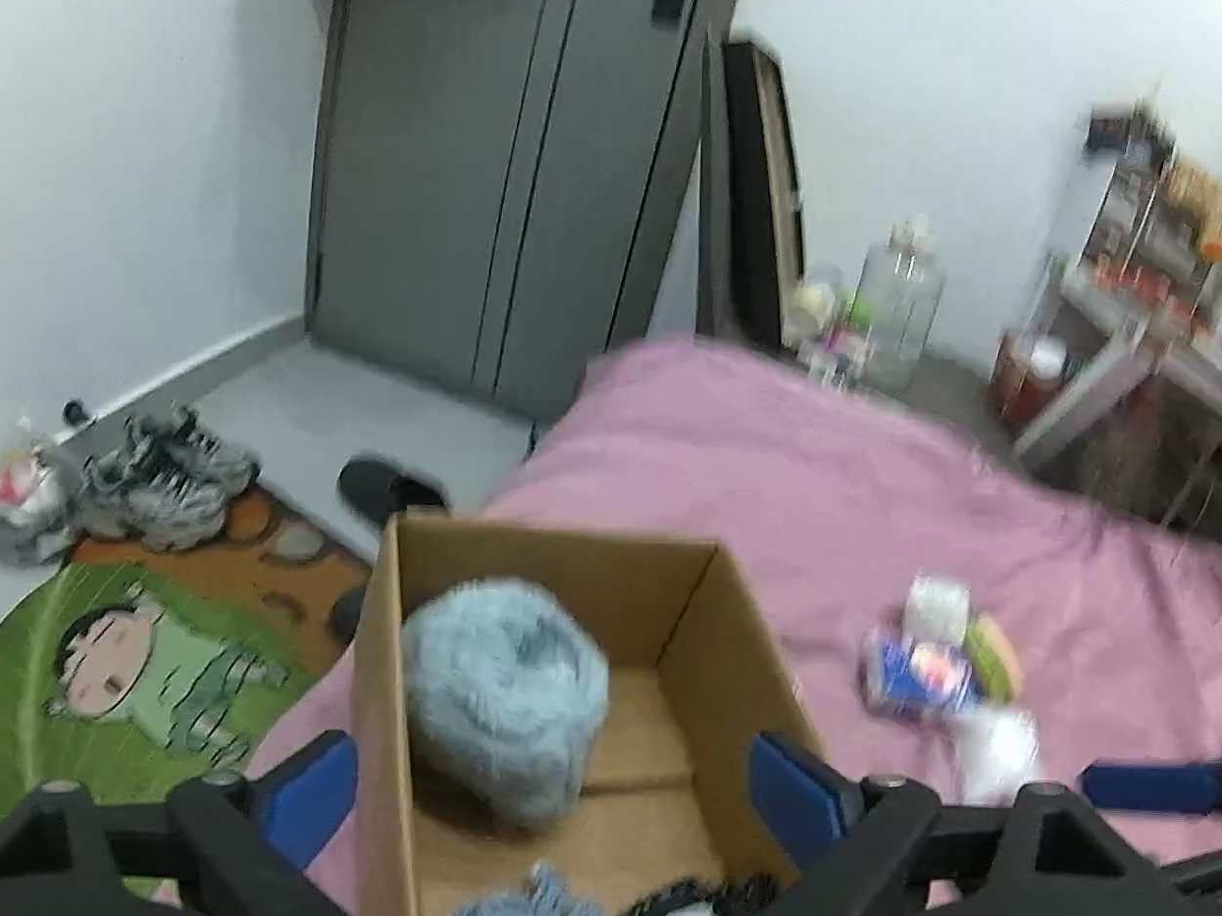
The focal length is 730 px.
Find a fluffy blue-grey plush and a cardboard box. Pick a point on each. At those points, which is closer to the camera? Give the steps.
Fluffy blue-grey plush: pixel (506, 682), depth: about 27.7 cm
Cardboard box: pixel (697, 664), depth: about 35.3 cm
Depths: 27.7 < 35.3
Closer: fluffy blue-grey plush
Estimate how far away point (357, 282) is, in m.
1.494
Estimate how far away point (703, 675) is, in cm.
34.7
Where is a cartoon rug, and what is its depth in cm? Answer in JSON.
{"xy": [141, 668], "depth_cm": 85.1}
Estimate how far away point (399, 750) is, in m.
0.222
